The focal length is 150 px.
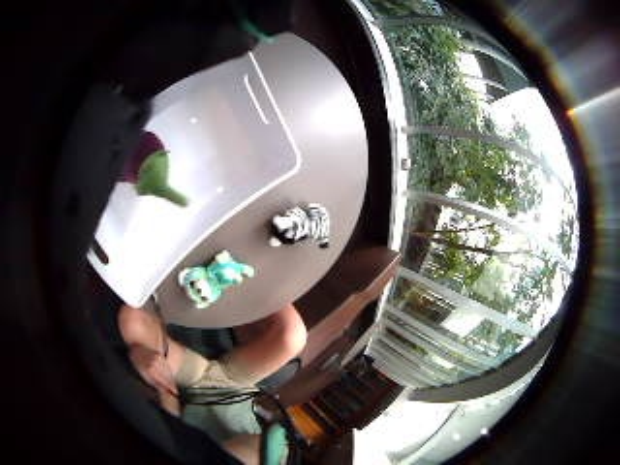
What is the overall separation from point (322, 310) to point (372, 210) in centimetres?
108.0

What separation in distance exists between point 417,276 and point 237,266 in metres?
2.320

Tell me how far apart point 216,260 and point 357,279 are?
1030 mm

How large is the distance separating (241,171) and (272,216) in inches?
5.28

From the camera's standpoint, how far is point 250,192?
19.1 cm

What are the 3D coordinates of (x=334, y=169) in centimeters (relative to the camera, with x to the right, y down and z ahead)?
(6.2, -17.3, 44.5)

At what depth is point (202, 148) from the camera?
0.216 m

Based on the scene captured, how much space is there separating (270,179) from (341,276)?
3.556 feet

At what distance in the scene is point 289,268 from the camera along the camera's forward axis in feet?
1.485

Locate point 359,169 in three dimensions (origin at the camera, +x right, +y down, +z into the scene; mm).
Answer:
(169, -207, 520)

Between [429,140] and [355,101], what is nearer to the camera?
[355,101]

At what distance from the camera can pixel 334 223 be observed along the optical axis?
52.2 centimetres

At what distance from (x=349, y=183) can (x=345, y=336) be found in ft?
10.694

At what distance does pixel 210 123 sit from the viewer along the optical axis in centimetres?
20.8

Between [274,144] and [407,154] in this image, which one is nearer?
[274,144]

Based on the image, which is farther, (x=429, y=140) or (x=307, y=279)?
(x=429, y=140)

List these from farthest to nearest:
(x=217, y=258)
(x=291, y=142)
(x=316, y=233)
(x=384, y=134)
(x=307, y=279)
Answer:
1. (x=384, y=134)
2. (x=307, y=279)
3. (x=316, y=233)
4. (x=217, y=258)
5. (x=291, y=142)

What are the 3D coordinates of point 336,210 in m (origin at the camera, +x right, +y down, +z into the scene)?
(0.075, -0.048, 0.506)

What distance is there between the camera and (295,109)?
1.008 ft

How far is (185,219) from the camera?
0.231 m

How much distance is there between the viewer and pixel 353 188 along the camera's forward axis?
1.741 feet

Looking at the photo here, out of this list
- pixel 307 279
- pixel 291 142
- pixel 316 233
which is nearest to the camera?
pixel 291 142

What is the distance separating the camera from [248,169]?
0.944 feet
